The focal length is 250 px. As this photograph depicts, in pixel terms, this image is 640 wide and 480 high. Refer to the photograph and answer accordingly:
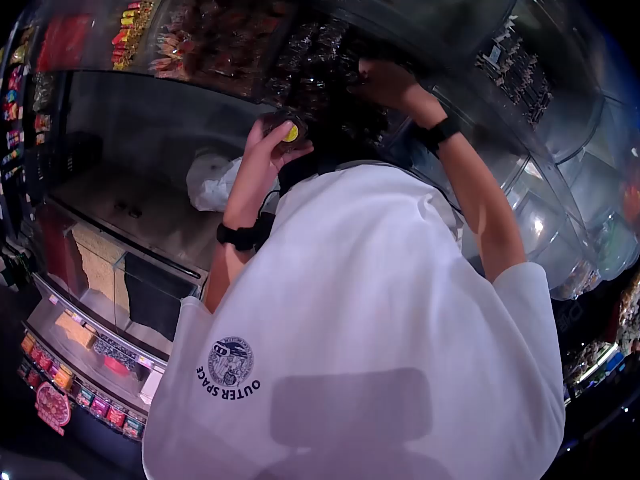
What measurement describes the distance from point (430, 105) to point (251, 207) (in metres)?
0.300

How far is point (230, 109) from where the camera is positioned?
48.01 inches

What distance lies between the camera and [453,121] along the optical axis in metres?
0.602

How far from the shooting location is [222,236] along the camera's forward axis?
348mm

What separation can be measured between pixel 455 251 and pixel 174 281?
1.012 metres

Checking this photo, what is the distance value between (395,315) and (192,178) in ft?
4.088

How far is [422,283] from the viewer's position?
0.716ft

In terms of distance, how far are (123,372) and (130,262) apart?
1.916ft

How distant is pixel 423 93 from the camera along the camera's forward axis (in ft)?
0.934

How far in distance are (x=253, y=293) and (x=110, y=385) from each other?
1352mm

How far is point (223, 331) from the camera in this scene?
207 mm

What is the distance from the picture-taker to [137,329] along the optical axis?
3.328 ft

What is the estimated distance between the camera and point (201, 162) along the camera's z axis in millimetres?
1159

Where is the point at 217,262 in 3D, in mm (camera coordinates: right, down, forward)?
(-155, 33, 351)

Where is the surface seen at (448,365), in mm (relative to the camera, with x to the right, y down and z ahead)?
(97, 91, 148)

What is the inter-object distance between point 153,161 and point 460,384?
166.9cm

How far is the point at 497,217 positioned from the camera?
26.6 centimetres

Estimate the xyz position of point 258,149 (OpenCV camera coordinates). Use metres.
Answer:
(-0.082, -0.125, 0.315)
